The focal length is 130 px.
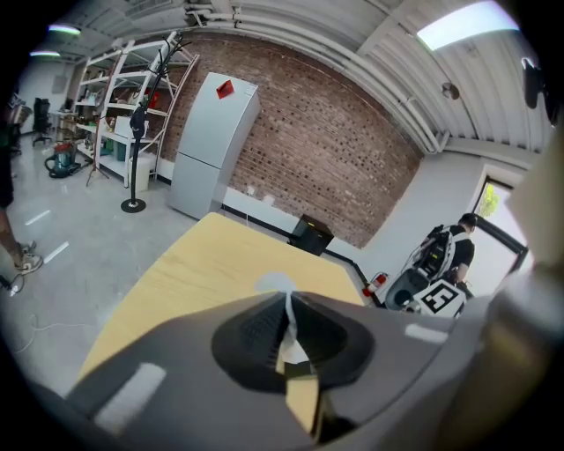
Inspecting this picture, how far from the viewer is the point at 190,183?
1179 mm

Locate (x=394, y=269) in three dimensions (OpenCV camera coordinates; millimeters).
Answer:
(1678, 680, 1673)

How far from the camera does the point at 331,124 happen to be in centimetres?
148.0

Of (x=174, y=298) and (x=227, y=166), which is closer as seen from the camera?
(x=174, y=298)

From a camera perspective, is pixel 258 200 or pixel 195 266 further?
pixel 258 200

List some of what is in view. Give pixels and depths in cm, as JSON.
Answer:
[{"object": "brick wall", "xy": [335, 167], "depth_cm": 174.8}]

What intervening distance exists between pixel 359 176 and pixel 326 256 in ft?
4.679

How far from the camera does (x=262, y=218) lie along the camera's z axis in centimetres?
203.0

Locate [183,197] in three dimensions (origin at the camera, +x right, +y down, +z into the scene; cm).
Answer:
(-112.7, -31.5, 123.9)

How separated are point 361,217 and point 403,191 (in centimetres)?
96.9

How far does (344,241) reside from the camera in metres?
2.306

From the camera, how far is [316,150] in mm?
1637

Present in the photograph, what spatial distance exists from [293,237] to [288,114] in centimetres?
171.6

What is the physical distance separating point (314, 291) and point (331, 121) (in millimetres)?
2016

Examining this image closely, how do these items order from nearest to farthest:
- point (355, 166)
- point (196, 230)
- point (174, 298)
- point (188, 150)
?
point (174, 298), point (196, 230), point (188, 150), point (355, 166)

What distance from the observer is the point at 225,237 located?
36.2 centimetres

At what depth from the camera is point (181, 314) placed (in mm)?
155

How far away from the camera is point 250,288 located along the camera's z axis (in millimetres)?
270
